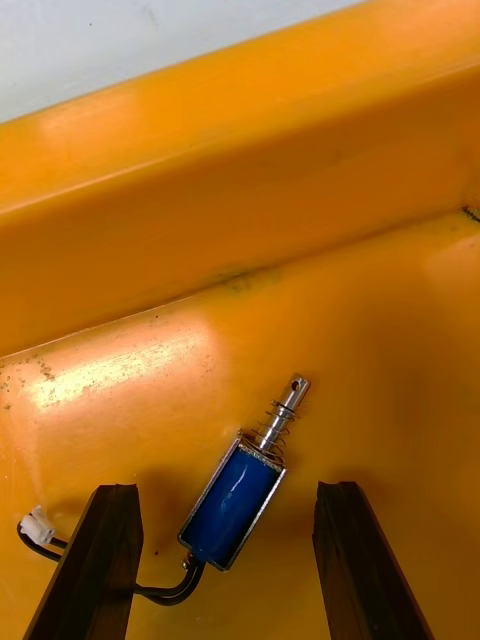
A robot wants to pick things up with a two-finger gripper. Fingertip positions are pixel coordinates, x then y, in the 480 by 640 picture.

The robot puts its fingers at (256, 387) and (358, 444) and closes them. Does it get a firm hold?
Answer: No

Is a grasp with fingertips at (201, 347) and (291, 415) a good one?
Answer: No

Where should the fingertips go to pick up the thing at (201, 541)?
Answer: [[176, 449], [294, 537]]

